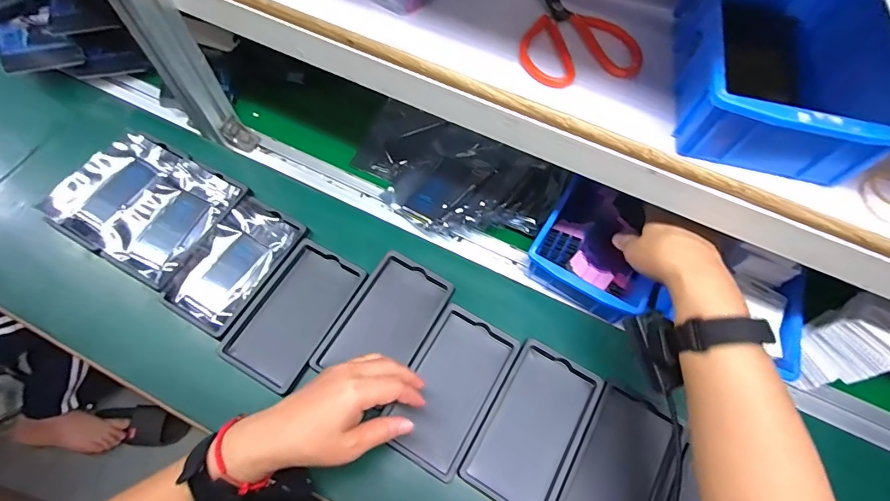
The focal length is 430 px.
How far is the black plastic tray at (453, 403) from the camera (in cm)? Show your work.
Edges: (488, 324), (412, 459)
Physical span ≈ 16.5 cm
Span in the image = √((488 - 412)² + (459 - 324)²) = 155 px
Distance = focal length × physical span / span in the image = 430 × 16.5 / 155 = 45.8 cm
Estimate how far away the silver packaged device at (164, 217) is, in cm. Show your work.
Edges: (209, 170), (122, 269)
Physical span ≈ 16.2 cm
Span in the image = √((209 - 122)² + (269 - 170)²) = 132 px
Distance = focal length × physical span / span in the image = 430 × 16.2 / 132 = 52.8 cm
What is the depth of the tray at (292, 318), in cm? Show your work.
Edges: (332, 254), (251, 376)
Physical span ≈ 16.6 cm
Span in the image = √((332 - 251)² + (376 - 254)²) = 146 px
Distance = focal length × physical span / span in the image = 430 × 16.6 / 146 = 48.9 cm
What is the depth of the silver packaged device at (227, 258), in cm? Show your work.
Edges: (276, 210), (187, 319)
Physical span ≈ 16.6 cm
Span in the image = √((276 - 187)² + (319 - 210)²) = 141 px
Distance = focal length × physical span / span in the image = 430 × 16.6 / 141 = 50.6 cm
